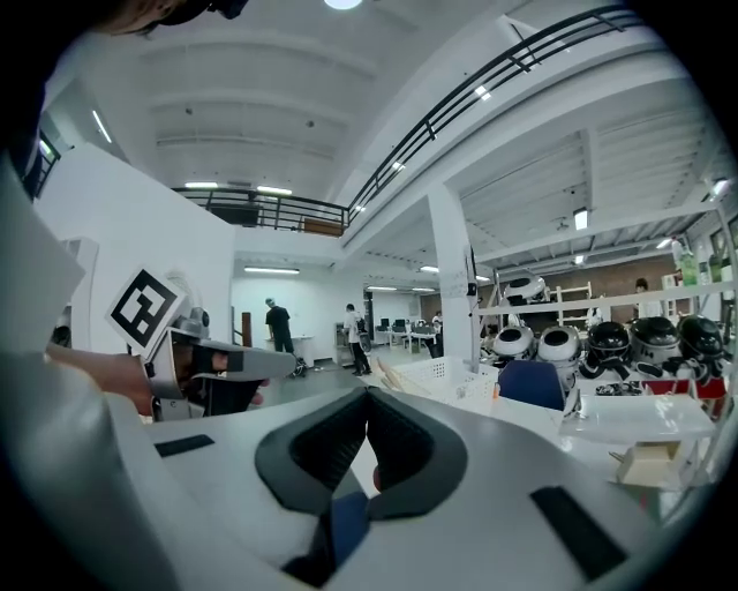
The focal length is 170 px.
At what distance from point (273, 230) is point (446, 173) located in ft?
9.942

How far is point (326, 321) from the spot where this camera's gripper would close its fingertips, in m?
4.631

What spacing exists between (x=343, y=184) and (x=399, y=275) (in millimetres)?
3020

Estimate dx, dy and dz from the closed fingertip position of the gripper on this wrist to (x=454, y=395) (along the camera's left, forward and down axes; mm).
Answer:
(-229, 287, 196)

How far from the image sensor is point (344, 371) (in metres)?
3.830

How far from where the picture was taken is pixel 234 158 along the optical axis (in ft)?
11.390

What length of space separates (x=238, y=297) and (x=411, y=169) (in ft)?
14.388

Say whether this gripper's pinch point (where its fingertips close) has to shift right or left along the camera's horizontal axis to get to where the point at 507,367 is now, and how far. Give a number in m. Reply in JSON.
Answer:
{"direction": "right", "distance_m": 0.859}

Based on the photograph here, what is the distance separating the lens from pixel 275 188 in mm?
4928

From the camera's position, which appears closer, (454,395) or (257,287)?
(454,395)

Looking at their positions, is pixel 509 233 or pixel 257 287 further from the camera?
pixel 257 287

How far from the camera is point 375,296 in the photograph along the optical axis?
18.447 ft

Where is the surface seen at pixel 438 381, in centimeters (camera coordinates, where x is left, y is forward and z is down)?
(-28.5, 65.3, 33.7)

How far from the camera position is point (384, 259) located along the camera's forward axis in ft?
13.427

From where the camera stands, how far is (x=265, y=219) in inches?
128.91

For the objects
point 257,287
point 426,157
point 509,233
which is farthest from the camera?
point 257,287

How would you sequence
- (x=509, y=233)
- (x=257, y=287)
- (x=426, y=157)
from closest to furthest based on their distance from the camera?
(x=426, y=157) < (x=509, y=233) < (x=257, y=287)

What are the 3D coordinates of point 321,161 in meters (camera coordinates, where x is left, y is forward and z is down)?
(1.477, 4.368, -4.222)

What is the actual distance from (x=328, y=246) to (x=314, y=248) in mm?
289

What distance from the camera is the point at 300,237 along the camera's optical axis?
316.6 centimetres

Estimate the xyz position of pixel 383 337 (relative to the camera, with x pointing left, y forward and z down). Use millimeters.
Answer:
(-483, 6043, 1339)

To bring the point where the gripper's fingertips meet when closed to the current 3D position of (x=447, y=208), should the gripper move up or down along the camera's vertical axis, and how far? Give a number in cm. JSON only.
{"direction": "up", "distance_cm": 89.1}

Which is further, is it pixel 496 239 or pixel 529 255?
pixel 496 239

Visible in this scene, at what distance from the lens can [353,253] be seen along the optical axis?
10.533ft

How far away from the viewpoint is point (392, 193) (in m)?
1.959

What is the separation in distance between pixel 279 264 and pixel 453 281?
420.3 centimetres

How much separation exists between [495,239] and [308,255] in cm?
384.4
